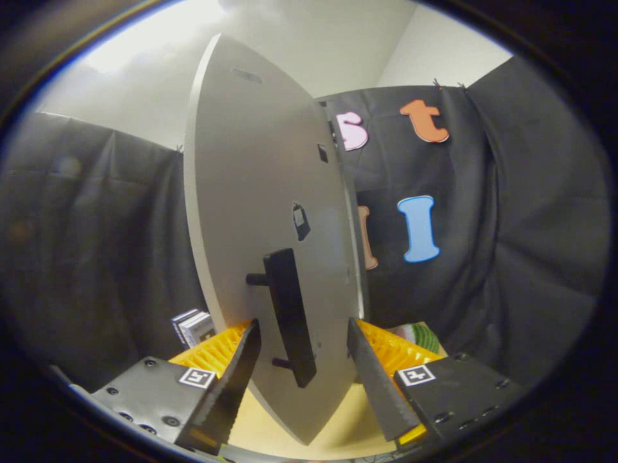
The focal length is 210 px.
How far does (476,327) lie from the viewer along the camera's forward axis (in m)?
0.703

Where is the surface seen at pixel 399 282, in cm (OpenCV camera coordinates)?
(39.3, 25.1, 83.3)

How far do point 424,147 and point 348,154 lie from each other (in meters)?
0.329

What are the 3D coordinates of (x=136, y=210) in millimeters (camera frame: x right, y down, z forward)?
(-641, -98, 591)

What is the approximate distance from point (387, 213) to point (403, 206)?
7.5 cm

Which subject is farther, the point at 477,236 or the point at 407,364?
the point at 477,236

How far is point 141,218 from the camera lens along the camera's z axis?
24.16 inches

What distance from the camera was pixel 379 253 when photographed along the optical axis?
2.780ft

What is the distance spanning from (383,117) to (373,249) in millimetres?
668

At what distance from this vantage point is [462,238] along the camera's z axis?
0.698 meters

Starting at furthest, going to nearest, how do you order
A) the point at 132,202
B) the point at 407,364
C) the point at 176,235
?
the point at 176,235, the point at 132,202, the point at 407,364

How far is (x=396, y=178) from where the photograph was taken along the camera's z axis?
775mm

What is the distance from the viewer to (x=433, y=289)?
2.559 ft

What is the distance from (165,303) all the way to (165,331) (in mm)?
143

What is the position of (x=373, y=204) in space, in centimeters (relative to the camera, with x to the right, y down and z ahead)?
(26.2, -12.6, 82.5)

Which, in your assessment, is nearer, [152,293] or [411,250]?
[152,293]

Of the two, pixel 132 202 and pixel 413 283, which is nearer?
pixel 132 202

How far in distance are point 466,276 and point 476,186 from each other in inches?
17.35

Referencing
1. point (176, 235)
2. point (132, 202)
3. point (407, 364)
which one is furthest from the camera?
point (176, 235)

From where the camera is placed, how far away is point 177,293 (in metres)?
0.703

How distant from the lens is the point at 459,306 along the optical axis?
74.3cm

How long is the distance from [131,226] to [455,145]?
52.14 inches

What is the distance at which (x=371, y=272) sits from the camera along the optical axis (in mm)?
873
